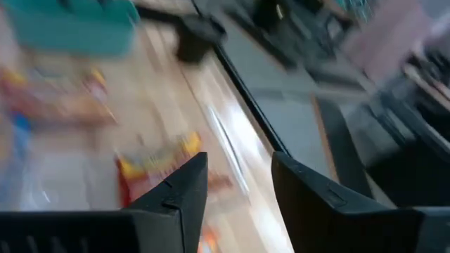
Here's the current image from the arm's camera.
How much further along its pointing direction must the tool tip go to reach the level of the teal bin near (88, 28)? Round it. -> 31 cm
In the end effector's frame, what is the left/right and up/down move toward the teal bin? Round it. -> 24 cm left, 7 cm up
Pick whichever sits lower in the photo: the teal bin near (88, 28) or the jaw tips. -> the jaw tips
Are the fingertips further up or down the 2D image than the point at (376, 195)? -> up
